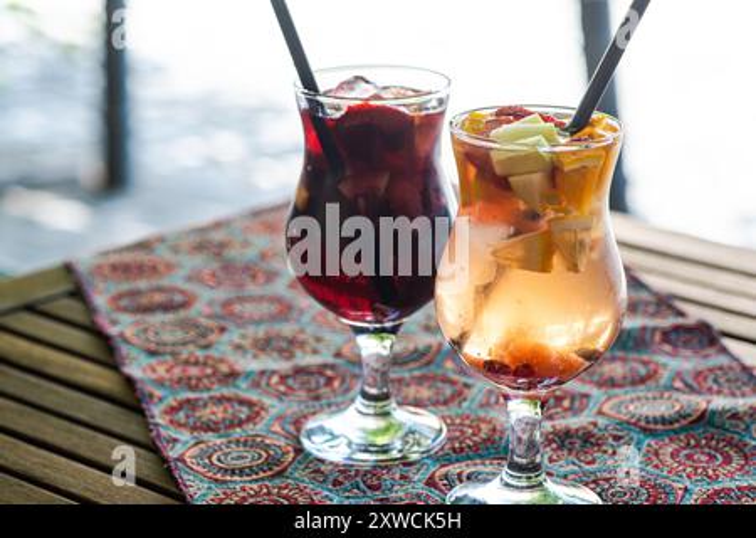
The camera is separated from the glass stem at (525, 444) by 97.2 cm.
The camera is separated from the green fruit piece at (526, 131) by 93.3 cm.
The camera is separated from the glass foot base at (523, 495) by 97.5 cm.
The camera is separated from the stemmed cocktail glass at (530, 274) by 93.5 cm.
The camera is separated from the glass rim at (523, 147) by 92.2 cm.
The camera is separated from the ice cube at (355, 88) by 104.9 cm.
